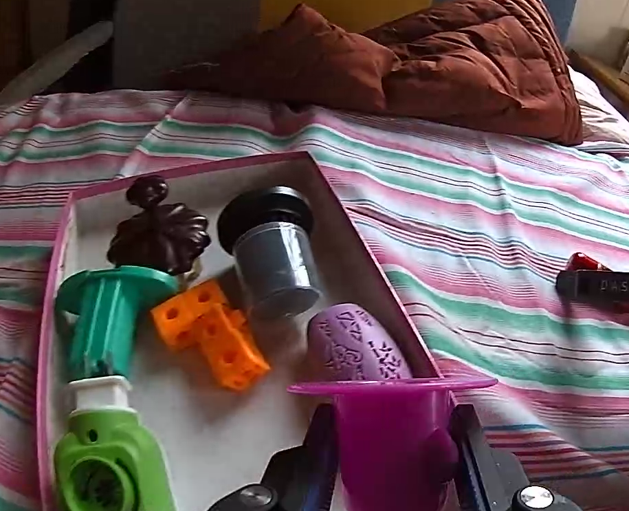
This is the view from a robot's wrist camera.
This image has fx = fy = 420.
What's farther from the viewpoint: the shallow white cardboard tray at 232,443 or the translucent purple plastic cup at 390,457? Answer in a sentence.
The more distant is the shallow white cardboard tray.
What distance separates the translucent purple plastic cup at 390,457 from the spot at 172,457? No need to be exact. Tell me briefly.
~128 millimetres
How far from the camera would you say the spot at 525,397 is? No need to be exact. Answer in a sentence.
That's 211 millimetres.
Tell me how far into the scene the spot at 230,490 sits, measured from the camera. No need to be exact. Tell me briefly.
167 millimetres.
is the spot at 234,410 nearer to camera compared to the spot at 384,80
yep
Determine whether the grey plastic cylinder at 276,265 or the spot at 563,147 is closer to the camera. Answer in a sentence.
Pretty sure it's the grey plastic cylinder at 276,265.
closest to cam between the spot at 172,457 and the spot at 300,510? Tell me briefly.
Should be the spot at 300,510.
